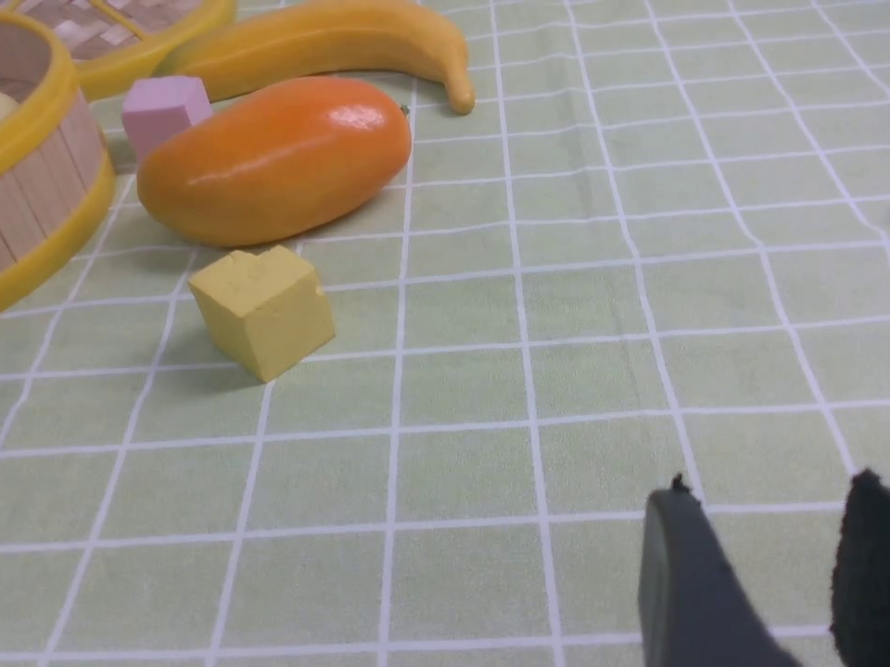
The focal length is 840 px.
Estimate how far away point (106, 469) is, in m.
0.298
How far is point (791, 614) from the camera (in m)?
0.235
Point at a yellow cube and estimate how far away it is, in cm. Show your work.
Location: (264, 308)
Edges: (233, 251), (297, 362)
Apparent span = √((297 − 233)² + (362 − 251)²) = 128 px
Actual span ≈ 4.9 cm
Depth = focal length × actual span ÷ apparent span = 840 × 4.9 ÷ 128 = 32.2 cm
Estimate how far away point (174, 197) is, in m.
0.364
